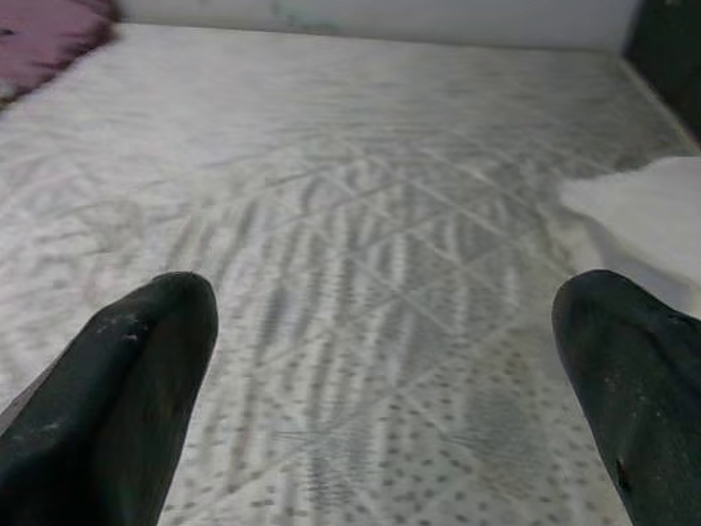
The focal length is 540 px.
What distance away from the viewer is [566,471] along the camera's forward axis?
0.45 m

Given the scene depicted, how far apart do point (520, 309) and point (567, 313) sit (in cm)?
51.8

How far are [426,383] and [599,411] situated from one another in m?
0.43

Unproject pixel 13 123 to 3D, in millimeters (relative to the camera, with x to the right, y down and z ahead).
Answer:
(-558, -230, 896)

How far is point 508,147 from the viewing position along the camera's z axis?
2.875ft

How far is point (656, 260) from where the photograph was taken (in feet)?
1.54

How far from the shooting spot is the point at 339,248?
0.66 m

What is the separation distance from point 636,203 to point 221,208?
0.49 metres

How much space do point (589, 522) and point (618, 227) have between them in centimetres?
27.6

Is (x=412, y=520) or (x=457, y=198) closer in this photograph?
(x=412, y=520)

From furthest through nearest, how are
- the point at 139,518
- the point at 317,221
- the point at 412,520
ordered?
the point at 317,221
the point at 412,520
the point at 139,518

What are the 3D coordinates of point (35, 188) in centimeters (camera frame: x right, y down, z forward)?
(-43.7, -10.3, 74.9)

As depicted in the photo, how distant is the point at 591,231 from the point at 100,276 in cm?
54.0

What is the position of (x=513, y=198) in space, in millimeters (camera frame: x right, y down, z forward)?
(229, -91, 761)

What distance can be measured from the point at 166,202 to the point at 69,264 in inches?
6.01

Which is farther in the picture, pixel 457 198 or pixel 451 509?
pixel 457 198

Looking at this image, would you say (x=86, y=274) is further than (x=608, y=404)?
Yes

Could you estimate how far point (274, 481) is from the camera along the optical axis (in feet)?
1.40

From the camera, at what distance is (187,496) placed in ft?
1.36

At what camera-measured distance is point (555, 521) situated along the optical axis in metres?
0.41

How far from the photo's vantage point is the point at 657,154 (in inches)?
34.46

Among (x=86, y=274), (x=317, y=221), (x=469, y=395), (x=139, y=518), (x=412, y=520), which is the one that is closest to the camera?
(x=139, y=518)

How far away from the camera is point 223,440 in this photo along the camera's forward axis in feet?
1.49
